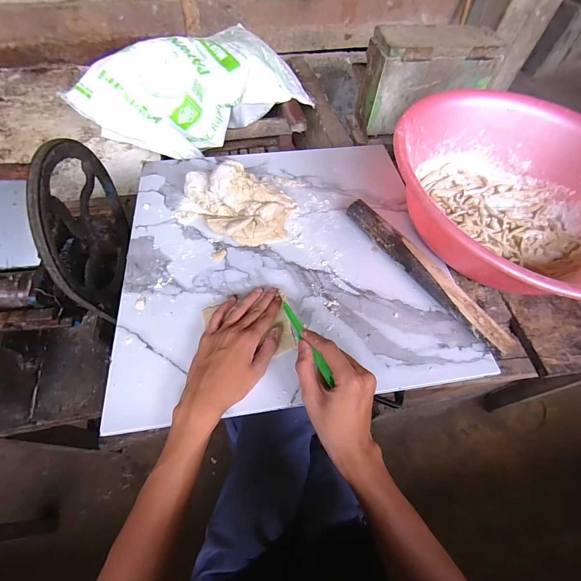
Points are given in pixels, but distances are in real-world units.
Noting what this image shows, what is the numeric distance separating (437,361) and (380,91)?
799 millimetres

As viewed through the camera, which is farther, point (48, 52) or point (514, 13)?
point (514, 13)

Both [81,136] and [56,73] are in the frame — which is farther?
[56,73]

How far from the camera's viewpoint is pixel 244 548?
43.4 cm

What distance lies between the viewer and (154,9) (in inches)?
46.30

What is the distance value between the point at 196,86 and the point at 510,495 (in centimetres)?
170.1

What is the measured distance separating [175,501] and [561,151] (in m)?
0.786

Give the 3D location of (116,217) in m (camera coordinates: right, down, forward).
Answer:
(-0.347, -0.146, 0.604)

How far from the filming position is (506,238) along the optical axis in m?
0.502

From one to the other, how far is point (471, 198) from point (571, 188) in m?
0.186

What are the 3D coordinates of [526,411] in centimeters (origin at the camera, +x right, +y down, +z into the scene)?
(93.8, 48.0, 120.4)

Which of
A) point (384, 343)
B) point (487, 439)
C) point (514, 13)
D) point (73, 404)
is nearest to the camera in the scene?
point (384, 343)

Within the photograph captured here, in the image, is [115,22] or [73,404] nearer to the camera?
[73,404]

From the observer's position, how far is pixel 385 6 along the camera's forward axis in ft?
4.515

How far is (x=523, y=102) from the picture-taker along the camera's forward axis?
537 millimetres

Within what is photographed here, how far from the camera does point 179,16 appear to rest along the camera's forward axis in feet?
3.936

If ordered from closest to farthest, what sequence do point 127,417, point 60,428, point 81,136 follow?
point 127,417 < point 60,428 < point 81,136

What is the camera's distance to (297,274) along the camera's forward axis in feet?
1.514

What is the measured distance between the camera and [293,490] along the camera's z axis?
0.495 m

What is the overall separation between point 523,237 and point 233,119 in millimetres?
880

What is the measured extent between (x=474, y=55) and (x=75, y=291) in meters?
1.095

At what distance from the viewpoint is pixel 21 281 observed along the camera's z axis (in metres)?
0.428

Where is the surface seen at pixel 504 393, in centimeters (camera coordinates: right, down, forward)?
(77.2, 37.1, 109.2)
